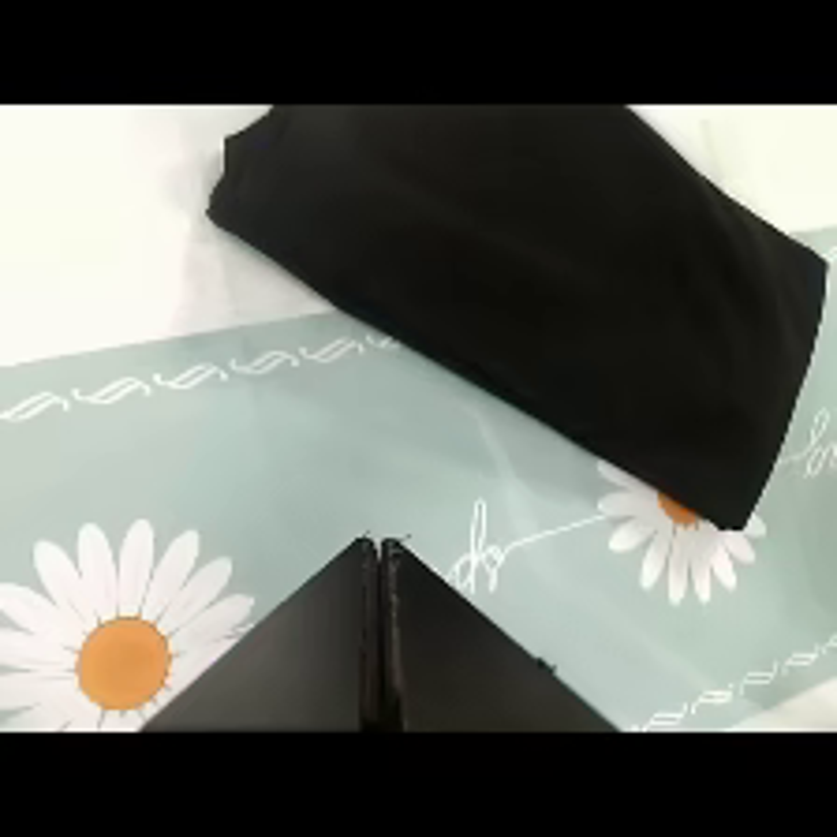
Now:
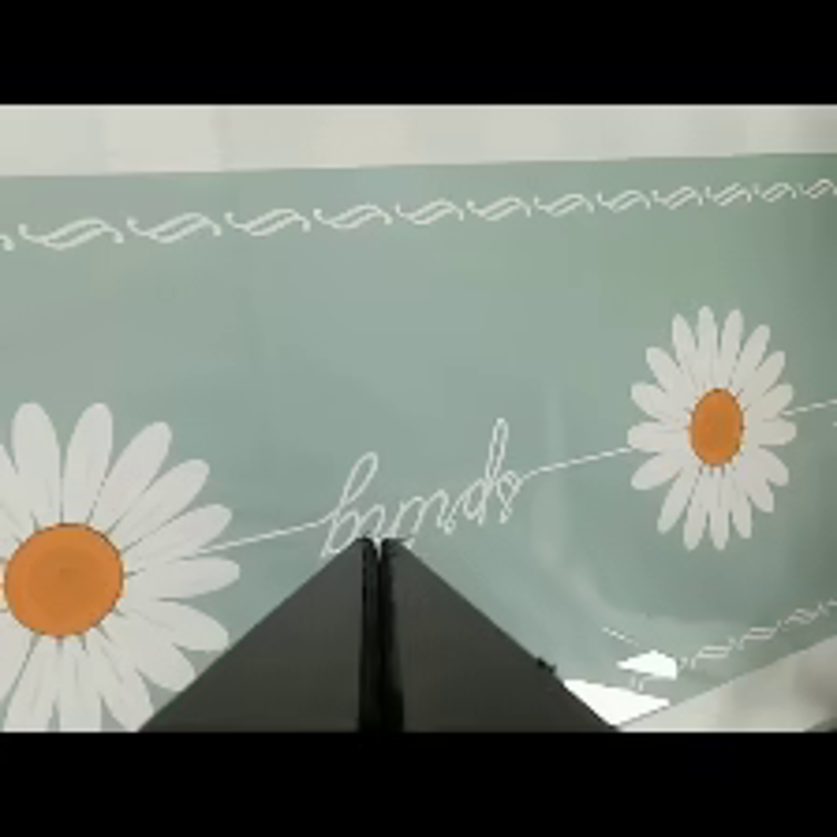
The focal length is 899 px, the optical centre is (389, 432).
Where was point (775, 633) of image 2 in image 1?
[774, 677]
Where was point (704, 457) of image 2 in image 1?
[676, 517]
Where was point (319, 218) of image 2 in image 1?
[305, 355]
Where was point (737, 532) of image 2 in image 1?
[721, 583]
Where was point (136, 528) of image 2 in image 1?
[177, 618]
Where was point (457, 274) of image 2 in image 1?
[427, 386]
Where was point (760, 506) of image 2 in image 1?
[740, 557]
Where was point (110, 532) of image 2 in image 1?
[156, 622]
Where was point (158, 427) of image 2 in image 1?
[190, 534]
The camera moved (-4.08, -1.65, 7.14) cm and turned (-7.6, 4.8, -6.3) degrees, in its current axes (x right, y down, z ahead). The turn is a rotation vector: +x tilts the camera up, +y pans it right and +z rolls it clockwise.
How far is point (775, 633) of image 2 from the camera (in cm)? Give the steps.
Match in image 1: (774, 677)
Lens distortion: small
With the camera's turn undone = (774, 677) rotated by (7.6, -4.8, 6.3) degrees = (657, 582)
Disparity in x = 657 - 775 = -118 px
Pixels from centre = 657 - 389 = 268 px
Depth = (focal length * move right - pixels from centre * move ahead) / disparity = (899 * (-4.08) - 268 * 7.14) / (-118) = (-3667.92 - 1913.52) / (-118) = -5581.44 / (-118) = 47.3 cm
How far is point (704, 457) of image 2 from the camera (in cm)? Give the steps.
Match in image 1: (676, 517)
Lens distortion: small
With the camera's turn undone = (676, 517) rotated by (7.6, -4.8, 6.3) degrees = (589, 423)
Disparity in x = 589 - 704 = -115 px
Pixels from centre = 589 - 389 = 200 px
Depth = (focal length * move right - pixels from centre * move ahead) / disparity = (899 * (-4.08) - 200 * 7.14) / (-115) = (-3667.92 - 1428) / (-115) = -5095.92 / (-115) = 44.3 cm
